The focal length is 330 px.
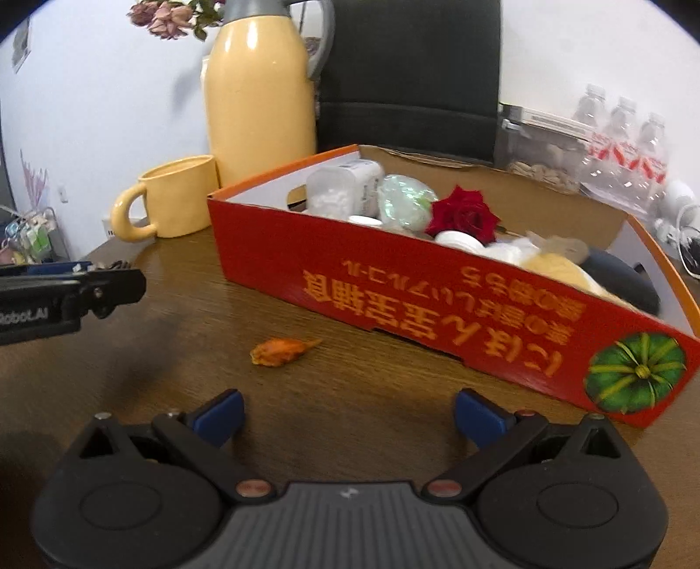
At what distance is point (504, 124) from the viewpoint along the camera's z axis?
0.332 metres

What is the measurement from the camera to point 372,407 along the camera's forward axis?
15.5 centimetres

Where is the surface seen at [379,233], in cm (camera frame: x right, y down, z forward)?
(1.4, -3.9, 15.2)

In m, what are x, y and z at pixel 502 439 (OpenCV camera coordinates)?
(0.039, 0.032, 0.073)

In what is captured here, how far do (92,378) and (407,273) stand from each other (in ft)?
0.683

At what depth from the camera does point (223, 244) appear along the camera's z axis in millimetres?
223

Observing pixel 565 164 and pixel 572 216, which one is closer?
pixel 572 216

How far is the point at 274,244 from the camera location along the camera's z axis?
0.194m

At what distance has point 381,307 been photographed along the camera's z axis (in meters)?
0.179

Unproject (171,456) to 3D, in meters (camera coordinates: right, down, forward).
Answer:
(-0.048, 0.038, 0.071)

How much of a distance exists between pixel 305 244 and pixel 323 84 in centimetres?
36.0

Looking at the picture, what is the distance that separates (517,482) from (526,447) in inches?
0.81

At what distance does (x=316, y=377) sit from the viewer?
17.0 cm

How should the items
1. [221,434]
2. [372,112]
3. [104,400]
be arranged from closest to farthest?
[221,434] → [104,400] → [372,112]

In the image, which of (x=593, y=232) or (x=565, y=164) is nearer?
(x=593, y=232)

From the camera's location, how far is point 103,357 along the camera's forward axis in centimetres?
17.8

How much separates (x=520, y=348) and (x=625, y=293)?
85 millimetres

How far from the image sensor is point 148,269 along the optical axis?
27.3 centimetres

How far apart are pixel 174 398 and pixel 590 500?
0.601ft

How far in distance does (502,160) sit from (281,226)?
34.4 centimetres

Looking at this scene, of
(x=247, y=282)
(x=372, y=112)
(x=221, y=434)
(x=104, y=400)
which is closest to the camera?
(x=221, y=434)

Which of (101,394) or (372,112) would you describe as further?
(372,112)

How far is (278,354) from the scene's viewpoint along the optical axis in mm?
173
